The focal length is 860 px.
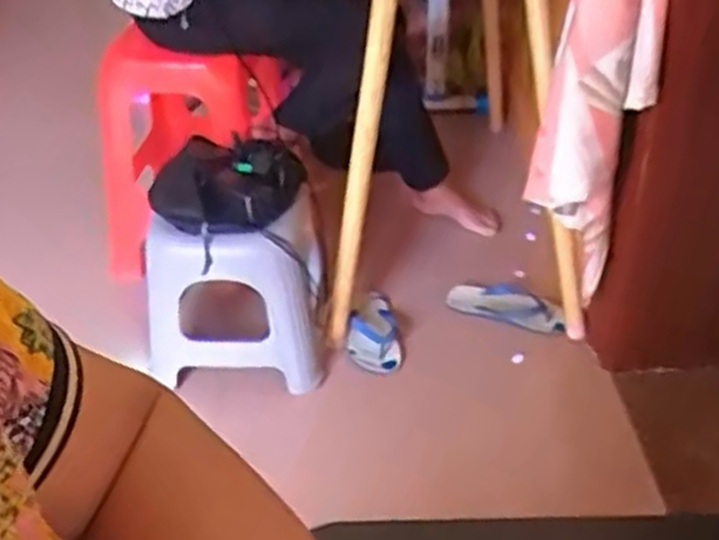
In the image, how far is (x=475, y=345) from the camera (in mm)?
1661

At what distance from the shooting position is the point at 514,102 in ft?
6.914

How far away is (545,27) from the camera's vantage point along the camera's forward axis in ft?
4.495

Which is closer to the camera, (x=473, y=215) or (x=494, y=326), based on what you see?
(x=494, y=326)

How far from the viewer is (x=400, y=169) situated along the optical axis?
2009 mm

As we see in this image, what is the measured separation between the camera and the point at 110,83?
1.706m

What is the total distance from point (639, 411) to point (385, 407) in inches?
18.71

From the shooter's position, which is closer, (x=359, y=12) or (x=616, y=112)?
(x=616, y=112)

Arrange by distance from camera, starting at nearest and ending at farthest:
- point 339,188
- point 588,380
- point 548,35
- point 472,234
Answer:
1. point 548,35
2. point 588,380
3. point 339,188
4. point 472,234

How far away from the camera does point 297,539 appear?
0.328 meters

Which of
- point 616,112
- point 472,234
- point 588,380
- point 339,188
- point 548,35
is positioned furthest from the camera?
point 472,234

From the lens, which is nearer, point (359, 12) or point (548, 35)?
point (548, 35)

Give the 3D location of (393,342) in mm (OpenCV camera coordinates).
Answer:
(65, 137, 1635)

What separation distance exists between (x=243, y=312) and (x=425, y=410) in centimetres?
38.9

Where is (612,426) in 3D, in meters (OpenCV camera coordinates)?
(0.460, 0.284, 1.558)

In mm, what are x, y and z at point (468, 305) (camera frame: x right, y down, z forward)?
(221, 72, 1741)

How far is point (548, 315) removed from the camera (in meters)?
1.701

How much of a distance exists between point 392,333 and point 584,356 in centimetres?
37.1

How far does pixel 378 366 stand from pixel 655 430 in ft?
1.712

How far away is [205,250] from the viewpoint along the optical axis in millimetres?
1389

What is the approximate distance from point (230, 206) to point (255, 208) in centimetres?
4.7

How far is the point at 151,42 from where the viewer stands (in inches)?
65.08

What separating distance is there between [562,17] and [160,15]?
0.693m
